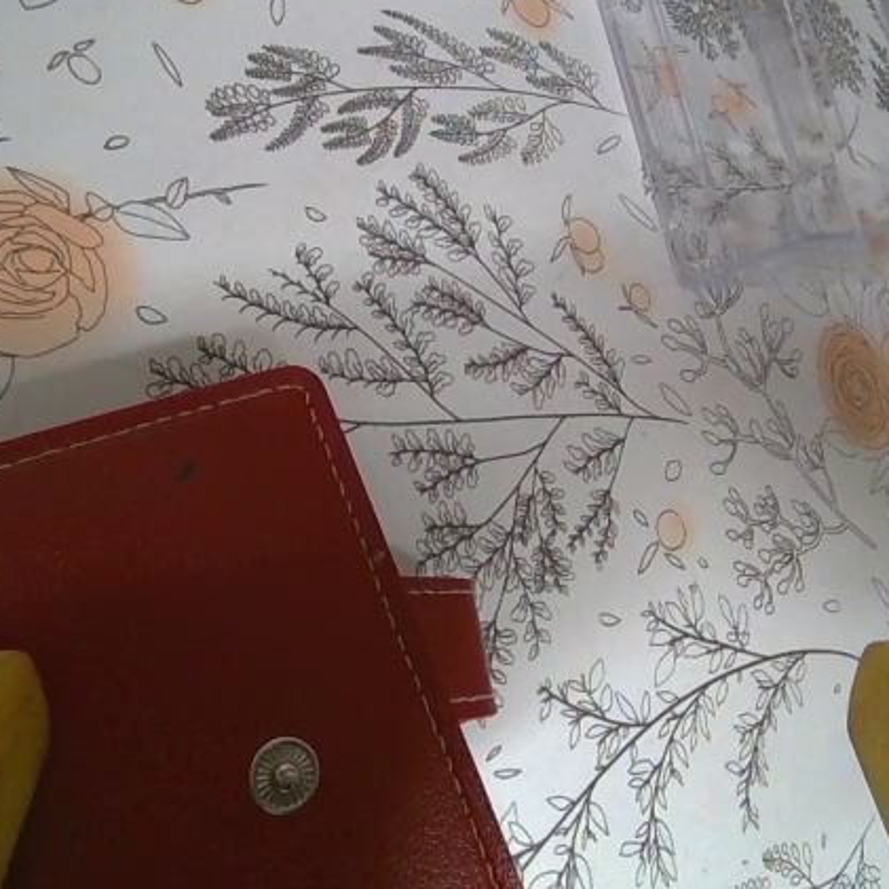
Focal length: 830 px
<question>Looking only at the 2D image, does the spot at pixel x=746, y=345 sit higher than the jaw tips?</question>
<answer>Yes</answer>
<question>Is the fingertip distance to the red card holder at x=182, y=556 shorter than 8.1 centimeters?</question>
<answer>Yes</answer>
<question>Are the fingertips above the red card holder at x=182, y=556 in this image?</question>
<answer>No</answer>
